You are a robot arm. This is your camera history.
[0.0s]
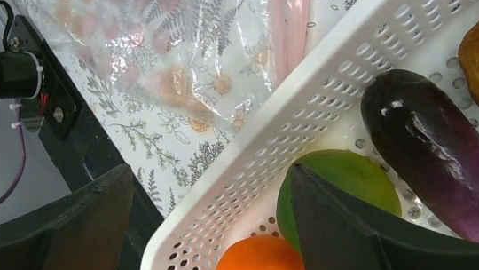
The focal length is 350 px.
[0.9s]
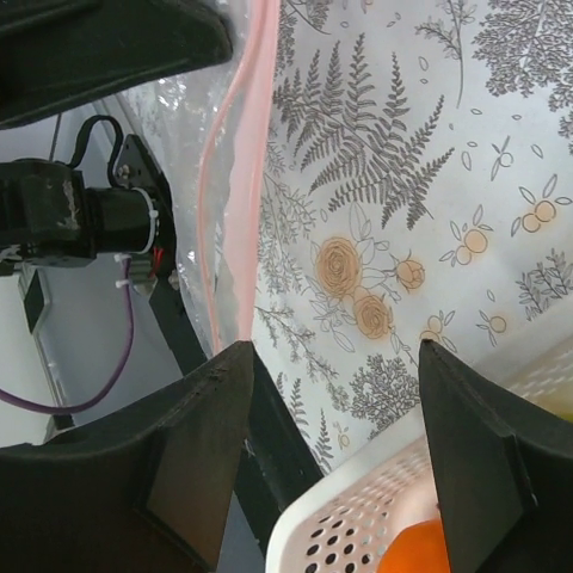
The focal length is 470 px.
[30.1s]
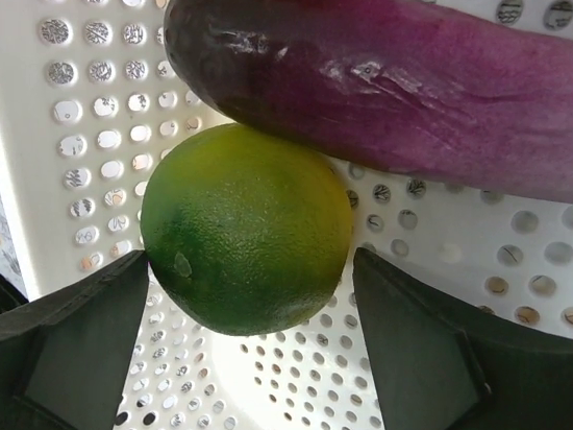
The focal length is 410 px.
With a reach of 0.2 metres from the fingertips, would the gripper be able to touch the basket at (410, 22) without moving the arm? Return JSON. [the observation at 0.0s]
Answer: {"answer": true}
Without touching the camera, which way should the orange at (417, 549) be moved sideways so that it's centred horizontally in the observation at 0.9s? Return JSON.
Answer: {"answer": "left"}
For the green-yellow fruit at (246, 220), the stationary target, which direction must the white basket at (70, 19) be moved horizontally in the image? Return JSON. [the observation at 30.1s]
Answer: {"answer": "right"}
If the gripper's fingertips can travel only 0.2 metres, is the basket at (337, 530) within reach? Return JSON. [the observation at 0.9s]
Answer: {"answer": true}
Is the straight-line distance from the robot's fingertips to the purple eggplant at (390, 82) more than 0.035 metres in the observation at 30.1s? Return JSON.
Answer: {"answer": true}
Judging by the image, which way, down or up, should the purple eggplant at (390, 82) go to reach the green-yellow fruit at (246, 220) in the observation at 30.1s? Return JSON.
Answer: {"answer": "down"}
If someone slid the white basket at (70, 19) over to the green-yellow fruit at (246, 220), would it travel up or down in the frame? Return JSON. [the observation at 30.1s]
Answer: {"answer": "down"}
